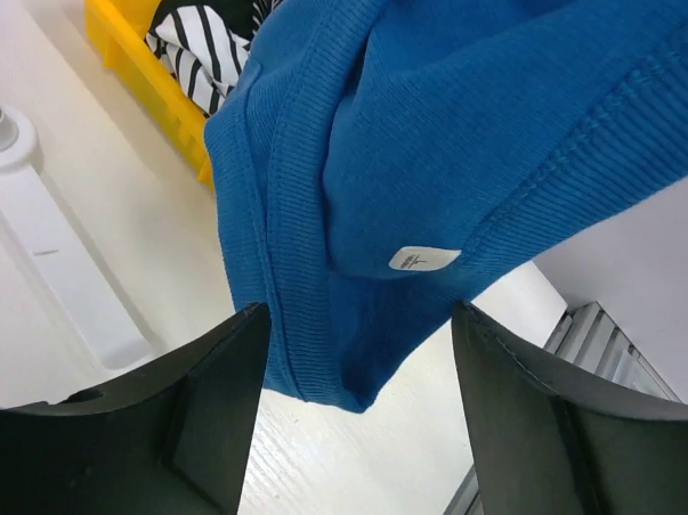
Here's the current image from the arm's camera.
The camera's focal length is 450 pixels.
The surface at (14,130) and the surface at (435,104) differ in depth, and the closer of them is the surface at (435,104).
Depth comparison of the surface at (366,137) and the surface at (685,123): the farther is the surface at (366,137).
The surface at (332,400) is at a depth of 16.0 centimeters.
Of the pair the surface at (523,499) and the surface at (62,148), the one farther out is the surface at (62,148).
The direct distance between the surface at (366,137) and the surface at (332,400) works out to 9.4 centimeters.
